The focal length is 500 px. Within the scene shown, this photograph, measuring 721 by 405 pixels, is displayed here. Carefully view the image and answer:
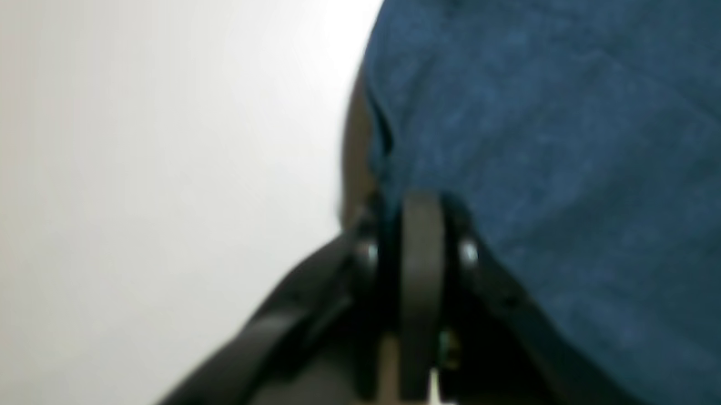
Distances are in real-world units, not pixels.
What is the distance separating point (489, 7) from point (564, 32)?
2.5 cm

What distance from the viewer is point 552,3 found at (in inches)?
6.06

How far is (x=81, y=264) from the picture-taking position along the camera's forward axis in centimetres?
14.4

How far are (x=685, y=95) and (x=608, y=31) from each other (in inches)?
1.28

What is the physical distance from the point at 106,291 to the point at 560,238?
0.428 ft

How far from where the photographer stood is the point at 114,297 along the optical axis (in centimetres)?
14.3

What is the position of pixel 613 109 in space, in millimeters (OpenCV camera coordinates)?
(78, -28, 150)

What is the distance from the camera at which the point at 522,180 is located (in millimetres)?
143

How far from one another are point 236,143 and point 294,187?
2.1 centimetres

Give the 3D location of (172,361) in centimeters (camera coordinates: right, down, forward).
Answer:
(-5.2, 4.5, 14.0)

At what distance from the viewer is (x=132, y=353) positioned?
14.0 cm

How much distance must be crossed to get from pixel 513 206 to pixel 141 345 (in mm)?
113

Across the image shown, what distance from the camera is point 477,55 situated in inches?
5.86

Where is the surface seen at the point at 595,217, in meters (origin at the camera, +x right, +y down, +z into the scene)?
(0.071, 0.004, 0.143)

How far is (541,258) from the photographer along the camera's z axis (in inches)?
5.48

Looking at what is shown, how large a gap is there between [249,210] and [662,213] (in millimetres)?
125

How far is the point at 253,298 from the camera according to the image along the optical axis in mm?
142

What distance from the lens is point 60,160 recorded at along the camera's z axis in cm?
14.9
